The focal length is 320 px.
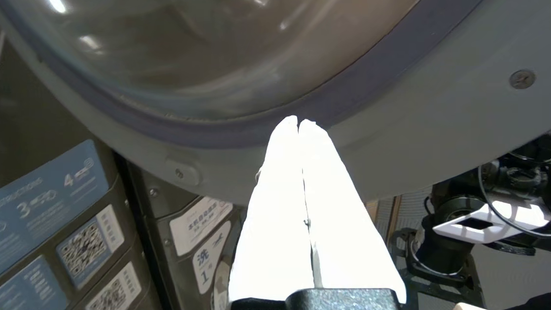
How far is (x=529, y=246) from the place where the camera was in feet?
1.51

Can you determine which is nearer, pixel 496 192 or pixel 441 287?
pixel 496 192

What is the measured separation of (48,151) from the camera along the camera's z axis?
408 mm

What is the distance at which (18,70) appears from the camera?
1.186 ft

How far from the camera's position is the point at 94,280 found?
51.3 centimetres

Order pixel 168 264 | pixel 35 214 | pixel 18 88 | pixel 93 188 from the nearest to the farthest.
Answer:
pixel 18 88 < pixel 35 214 < pixel 93 188 < pixel 168 264

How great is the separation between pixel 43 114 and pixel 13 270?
0.644 ft

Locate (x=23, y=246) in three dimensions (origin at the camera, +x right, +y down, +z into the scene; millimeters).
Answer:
(-316, 115, 391)

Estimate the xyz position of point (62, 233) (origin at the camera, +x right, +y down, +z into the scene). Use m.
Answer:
(-0.302, 0.112, 0.444)

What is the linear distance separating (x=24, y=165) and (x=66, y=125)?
0.07 m

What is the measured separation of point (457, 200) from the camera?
45.2 centimetres

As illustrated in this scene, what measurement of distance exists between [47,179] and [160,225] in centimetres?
28.0

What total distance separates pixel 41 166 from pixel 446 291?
2.070 feet

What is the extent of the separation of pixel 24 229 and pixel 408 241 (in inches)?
23.40

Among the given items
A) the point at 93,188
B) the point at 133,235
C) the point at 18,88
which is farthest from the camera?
the point at 133,235

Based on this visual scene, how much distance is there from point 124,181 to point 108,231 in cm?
10.9

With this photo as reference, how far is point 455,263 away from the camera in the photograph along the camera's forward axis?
0.51 m

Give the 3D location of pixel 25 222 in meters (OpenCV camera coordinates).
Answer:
(-0.313, 0.085, 0.390)

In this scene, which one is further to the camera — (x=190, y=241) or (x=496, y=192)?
(x=190, y=241)

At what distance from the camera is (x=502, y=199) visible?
0.43 m

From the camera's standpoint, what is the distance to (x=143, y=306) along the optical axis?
2.118 ft

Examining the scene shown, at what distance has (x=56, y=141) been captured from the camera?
0.42 metres

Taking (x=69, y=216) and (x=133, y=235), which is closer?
(x=69, y=216)
